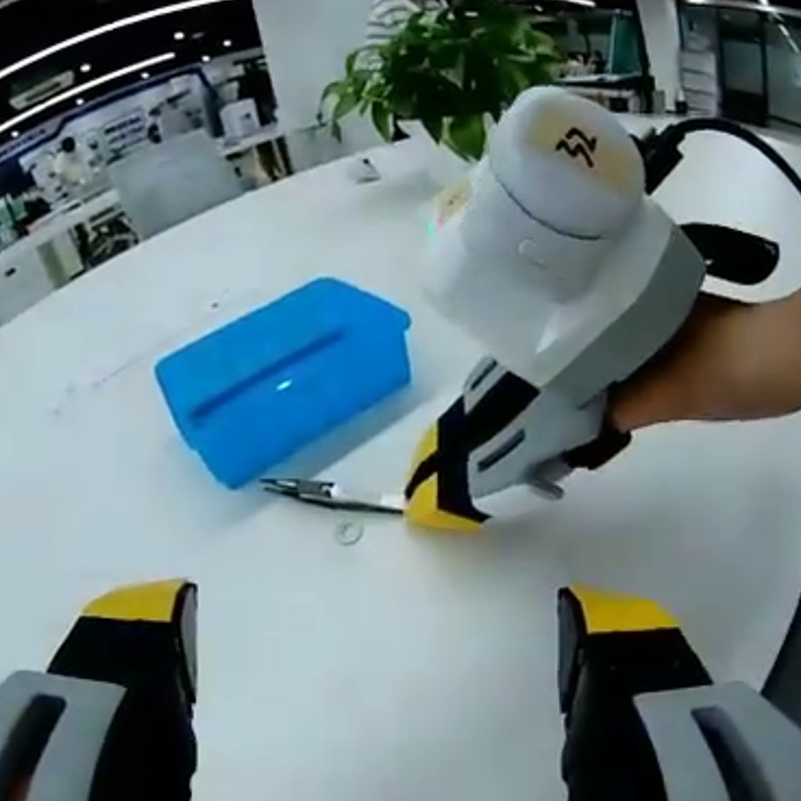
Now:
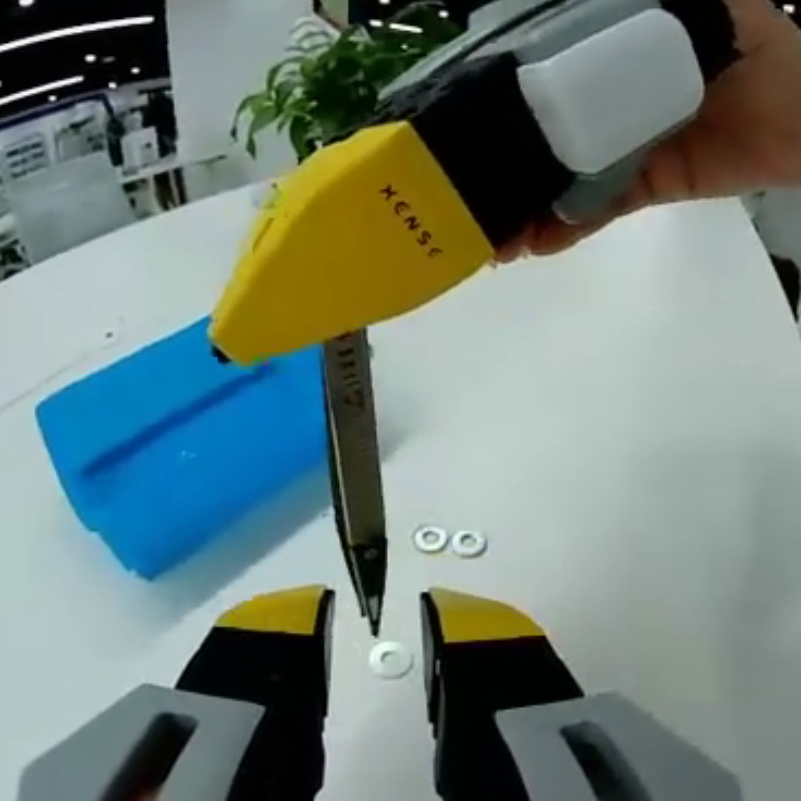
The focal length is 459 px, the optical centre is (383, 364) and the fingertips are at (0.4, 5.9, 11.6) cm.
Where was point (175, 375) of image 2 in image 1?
[271, 335]
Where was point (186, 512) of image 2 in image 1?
[270, 436]
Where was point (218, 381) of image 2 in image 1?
[308, 339]
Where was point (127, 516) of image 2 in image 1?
[226, 444]
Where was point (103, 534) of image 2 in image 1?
[205, 459]
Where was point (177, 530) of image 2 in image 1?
[267, 450]
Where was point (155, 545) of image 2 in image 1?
[248, 463]
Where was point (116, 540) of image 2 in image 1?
[215, 462]
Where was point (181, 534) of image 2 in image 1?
[270, 453]
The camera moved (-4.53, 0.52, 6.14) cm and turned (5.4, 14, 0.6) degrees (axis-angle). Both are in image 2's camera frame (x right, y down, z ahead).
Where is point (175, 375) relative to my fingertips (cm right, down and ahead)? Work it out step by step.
In image 1: (271, 335)
Lens distortion: too large to triangulate
Estimated depth ≈ 27.2 cm
Right of the camera ≈ -13.3 cm
Down from the camera ≈ 0.7 cm
Offset = (right, down, depth) − fingertips = (-13.3, 0.7, 27.2) − (0.4, 5.9, 11.6) = (-13.7, -5.2, 15.6) cm
Between the fingers? no
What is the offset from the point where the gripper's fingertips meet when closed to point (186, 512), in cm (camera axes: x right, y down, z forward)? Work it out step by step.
In image 1: (270, 436)
Lens distortion: too large to triangulate
Estimated depth ≈ 18.1 cm
Right of the camera ≈ -8.7 cm
Down from the camera ≈ 6.5 cm
Offset = (right, down, depth) − fingertips = (-8.7, 6.5, 18.1) − (0.4, 5.9, 11.6) = (-9.1, 0.6, 6.5) cm
Between the fingers? no
